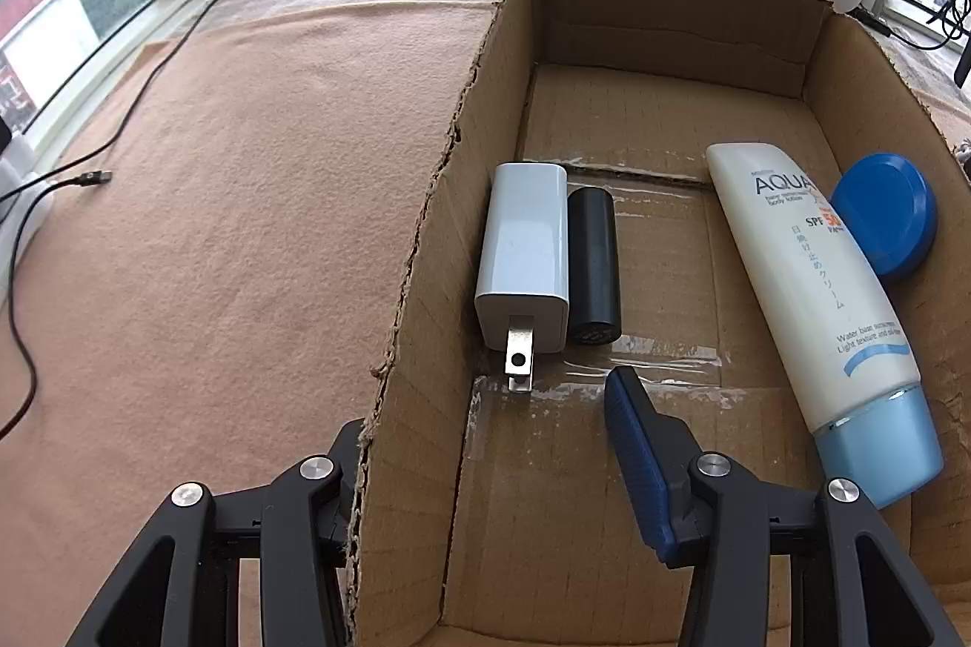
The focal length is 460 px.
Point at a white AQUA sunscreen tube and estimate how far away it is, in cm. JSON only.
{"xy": [847, 359], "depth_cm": 9.8}
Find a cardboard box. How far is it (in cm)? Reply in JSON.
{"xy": [510, 596], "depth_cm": 9.8}
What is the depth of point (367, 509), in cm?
6.2
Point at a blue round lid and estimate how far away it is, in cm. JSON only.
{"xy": [884, 198], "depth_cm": 12.7}
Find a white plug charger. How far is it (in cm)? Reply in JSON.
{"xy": [522, 292], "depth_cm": 10.9}
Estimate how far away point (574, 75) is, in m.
0.214
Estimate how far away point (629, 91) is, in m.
0.207
